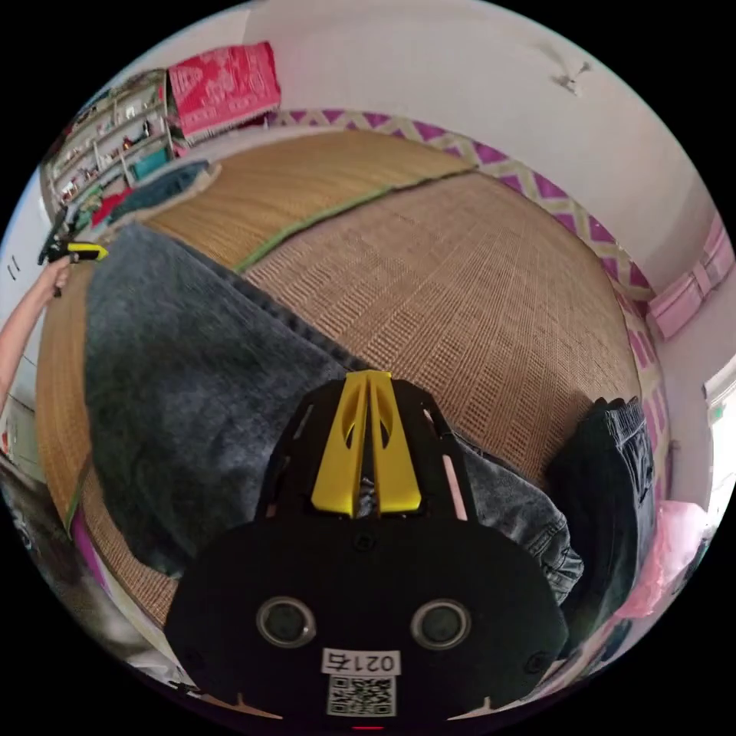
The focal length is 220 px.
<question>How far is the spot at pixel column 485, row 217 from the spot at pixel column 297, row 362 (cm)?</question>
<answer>79.8cm</answer>
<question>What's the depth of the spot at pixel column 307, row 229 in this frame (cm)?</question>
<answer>38.5cm</answer>
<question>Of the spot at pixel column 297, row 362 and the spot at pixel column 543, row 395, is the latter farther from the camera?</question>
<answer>yes</answer>
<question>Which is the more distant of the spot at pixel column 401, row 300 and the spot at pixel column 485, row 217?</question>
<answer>the spot at pixel column 485, row 217</answer>
